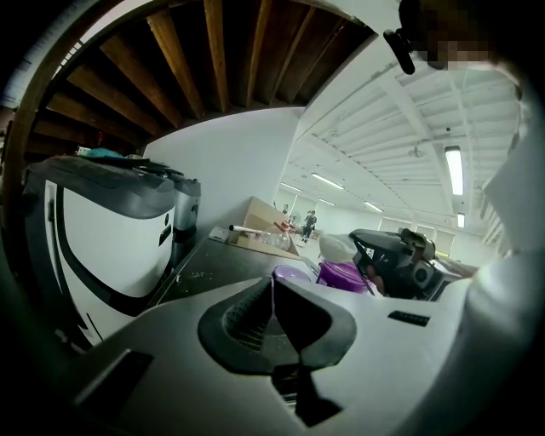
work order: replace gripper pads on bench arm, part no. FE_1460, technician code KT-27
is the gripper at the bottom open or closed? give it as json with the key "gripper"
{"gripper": "closed"}
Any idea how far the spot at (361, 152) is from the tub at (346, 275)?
roughly 2.79 m
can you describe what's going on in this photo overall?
it's a fisheye view from a robot's gripper, looking over a dark work surface with a cardboard box and some purple items on it. there's other black and white or grey robot-looking hardware on the left and right. the room is big and white, with wooden beams overhead on one side and long lights on the ceiling.
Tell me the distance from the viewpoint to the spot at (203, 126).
Approximately 1.21 m.
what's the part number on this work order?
the part number is FE_1460.
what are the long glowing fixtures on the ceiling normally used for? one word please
lighting
